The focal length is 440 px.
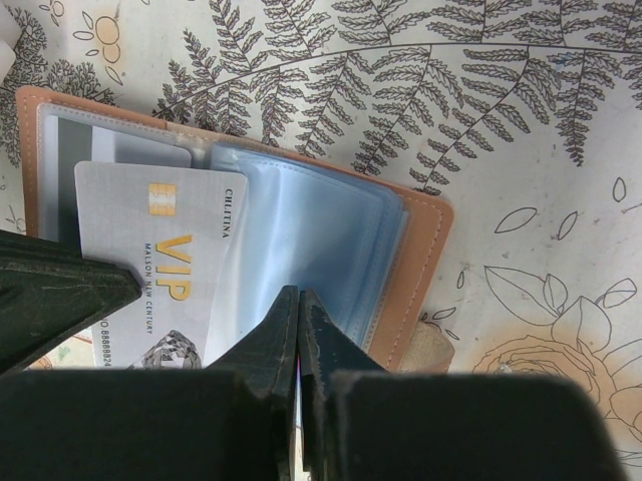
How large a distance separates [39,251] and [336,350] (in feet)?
0.355

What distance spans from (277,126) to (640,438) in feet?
0.489

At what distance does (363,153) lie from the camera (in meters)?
0.138

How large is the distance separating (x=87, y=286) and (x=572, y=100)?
15.6 cm

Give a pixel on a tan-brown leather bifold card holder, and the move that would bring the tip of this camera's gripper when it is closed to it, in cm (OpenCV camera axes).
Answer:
(422, 251), offset (4.0, -1.7, -1.0)

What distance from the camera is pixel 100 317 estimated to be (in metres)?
0.148

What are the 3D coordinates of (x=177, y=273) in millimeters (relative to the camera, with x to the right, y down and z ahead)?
(-52, 12, 154)

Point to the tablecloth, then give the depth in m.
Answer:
(575, 150), 0.120 m

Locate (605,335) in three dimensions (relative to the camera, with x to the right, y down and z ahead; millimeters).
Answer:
(83, 28, 129)

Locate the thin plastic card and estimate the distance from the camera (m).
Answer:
(164, 235), 0.147 m

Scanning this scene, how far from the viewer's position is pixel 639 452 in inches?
5.32

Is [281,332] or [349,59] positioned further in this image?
[349,59]

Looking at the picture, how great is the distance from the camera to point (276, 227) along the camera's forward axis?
14.7 cm

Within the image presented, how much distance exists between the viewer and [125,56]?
6.19 inches

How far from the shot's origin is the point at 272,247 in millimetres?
149

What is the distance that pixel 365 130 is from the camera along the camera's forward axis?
136 mm

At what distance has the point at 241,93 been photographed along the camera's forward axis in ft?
0.480

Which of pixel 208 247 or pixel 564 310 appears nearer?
pixel 564 310

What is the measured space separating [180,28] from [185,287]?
0.091 m

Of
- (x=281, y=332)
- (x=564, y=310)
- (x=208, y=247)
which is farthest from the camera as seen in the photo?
(x=208, y=247)
